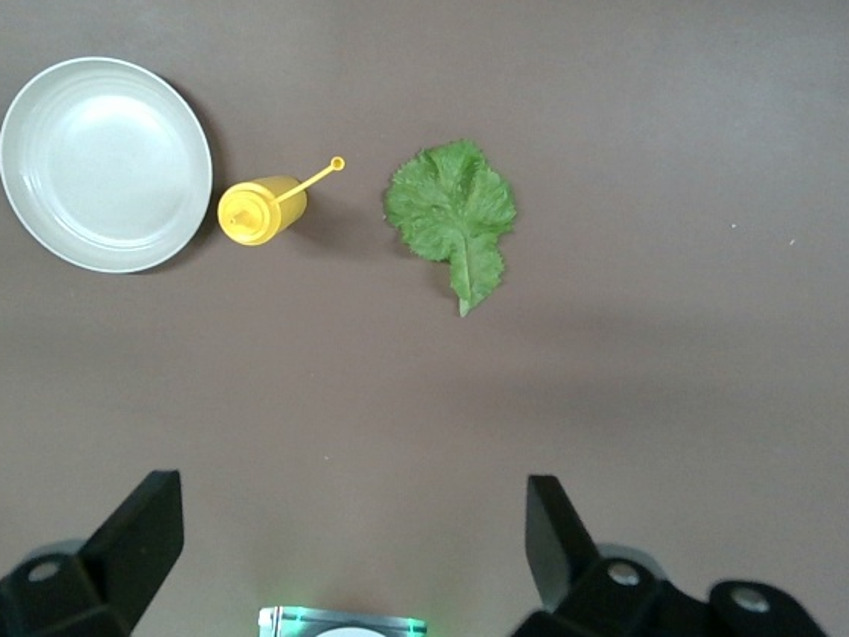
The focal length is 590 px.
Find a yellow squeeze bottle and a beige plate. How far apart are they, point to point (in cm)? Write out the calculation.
Yellow squeeze bottle: at (261, 209), depth ≈ 43.0 cm
Beige plate: at (104, 163), depth ≈ 56.3 cm
Difference in the image plane ≈ 19.3 cm
Depth difference = 56.3 - 43.0 = 13.3 cm
Distance = √(difference in the image plane² + depth difference²) = √(19.3² + 13.3²) = 23.4 cm
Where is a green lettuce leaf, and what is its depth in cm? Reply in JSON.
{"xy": [454, 212], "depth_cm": 57.0}
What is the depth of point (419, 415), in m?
0.628
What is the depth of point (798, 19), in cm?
54.7
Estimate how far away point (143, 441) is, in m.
0.632
